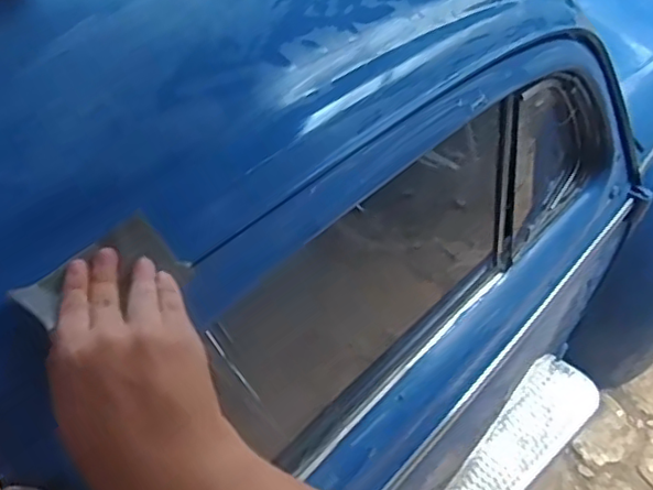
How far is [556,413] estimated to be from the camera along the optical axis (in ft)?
4.99

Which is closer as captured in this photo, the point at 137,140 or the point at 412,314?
the point at 137,140

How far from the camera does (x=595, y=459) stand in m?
1.61

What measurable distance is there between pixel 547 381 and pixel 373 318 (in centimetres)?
62.5

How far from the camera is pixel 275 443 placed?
119.3 centimetres

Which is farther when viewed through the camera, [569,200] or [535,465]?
[535,465]

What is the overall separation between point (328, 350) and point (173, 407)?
5.787 feet

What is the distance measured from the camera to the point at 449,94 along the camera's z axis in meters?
0.62

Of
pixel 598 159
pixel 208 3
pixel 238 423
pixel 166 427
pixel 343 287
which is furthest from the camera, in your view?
pixel 343 287

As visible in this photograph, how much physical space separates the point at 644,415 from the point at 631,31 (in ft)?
3.20

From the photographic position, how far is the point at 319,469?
72.7cm

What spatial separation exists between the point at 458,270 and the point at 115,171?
5.803 feet

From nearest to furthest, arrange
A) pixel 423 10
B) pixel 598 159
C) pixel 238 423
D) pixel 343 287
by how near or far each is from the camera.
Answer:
pixel 423 10, pixel 598 159, pixel 238 423, pixel 343 287

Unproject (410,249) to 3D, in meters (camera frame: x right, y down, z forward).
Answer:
(0.312, 0.011, 2.454)

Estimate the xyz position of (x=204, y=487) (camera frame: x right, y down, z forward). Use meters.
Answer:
(-0.064, 0.125, 0.332)

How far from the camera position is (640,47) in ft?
5.59

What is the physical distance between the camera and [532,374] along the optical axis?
1554 millimetres

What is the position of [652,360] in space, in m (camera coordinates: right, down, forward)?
(0.846, 0.295, 1.807)

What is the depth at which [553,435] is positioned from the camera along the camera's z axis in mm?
1498

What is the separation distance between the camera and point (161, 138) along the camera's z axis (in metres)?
0.47

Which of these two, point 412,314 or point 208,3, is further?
point 412,314

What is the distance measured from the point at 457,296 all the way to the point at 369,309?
1180mm

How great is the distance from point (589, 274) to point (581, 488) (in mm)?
661
